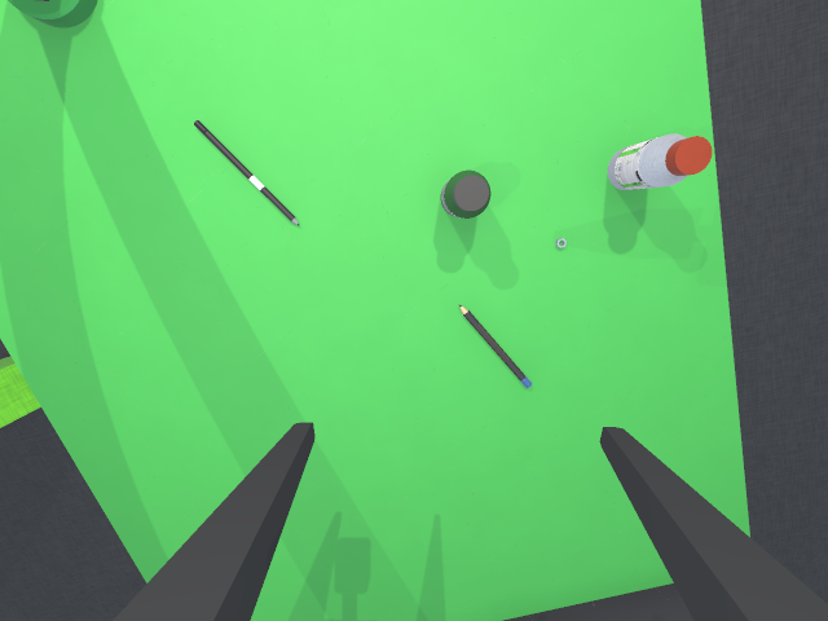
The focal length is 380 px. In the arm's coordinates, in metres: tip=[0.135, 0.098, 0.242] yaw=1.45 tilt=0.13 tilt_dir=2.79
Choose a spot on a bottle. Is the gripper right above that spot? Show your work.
Bottle: pixel (466, 194)
Spot straight below the gripper: (427, 277)
Offset right in the picture ≈ 0.031 m
Offset up in the picture ≈ 0.088 m
Picture right, in the arm's axes = (cos(yaw), sin(yaw)) = (cos(1.45), sin(1.45)) = (0.121, 0.993)
Picture up, in the arm's axes = (-sin(yaw), cos(yaw)) = (-0.993, 0.121)
Move = offset right × picture right + offset up × picture up = 0.031 × (0.121, 0.993) + 0.088 × (-0.993, 0.121) = (-0.084, 0.041) m
Target = tip + move = (0.135, 0.098) + (-0.084, 0.041) = (0.051, 0.139) m
Length of the move = √((-0.084)² + 0.041²) = 0.093 m
Lined up (within 0.02 m)? 0.093 ≥ 0.02, so no
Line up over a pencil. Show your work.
Pencil: pixel (496, 347)
Spot straight below the gripper: (427, 277)
Offset right in the picture ≈ 0.082 m
Offset up in the picture ≈ -0.083 m
Picture right, in the arm's axes = (cos(yaw), sin(yaw)) = (cos(1.45), sin(1.45)) = (0.121, 0.993)
Picture up, in the arm's axes = (-sin(yaw), cos(yaw)) = (-0.993, 0.121)
Move = offset right × picture right + offset up × picture up = 0.082 × (0.121, 0.993) + (-0.083) × (-0.993, 0.121) = (0.092, 0.071) m
Target = tip + move = (0.135, 0.098) + (0.092, 0.071) = (0.227, 0.169) m
Length of the move = √(0.092² + 0.071²) = 0.116 m
Lined up before the move (within 0.02 m)? 0.116 ≥ 0.02, so no
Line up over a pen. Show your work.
Pen: pixel (246, 172)
Spot straight below the gripper: (427, 277)
Offset right in the picture ≈ -0.195 m
Offset up in the picture ≈ 0.114 m
Picture right, in the arm's axes = (cos(yaw), sin(yaw)) = (cos(1.45), sin(1.45)) = (0.121, 0.993)
Picture up, in the arm's axes = (-sin(yaw), cos(yaw)) = (-0.993, 0.121)
Move = offset right × picture right + offset up × picture up = -0.195 × (0.121, 0.993) + 0.114 × (-0.993, 0.121) = (-0.137, -0.180) m
Target = tip + move = (0.135, 0.098) + (-0.137, -0.180) = (-0.002, -0.082) m
Length of the move = √((-0.137)² + (-0.180)²) = 0.226 m
Lined up before the move (within 0.02 m)? 0.226 ≥ 0.02, so no
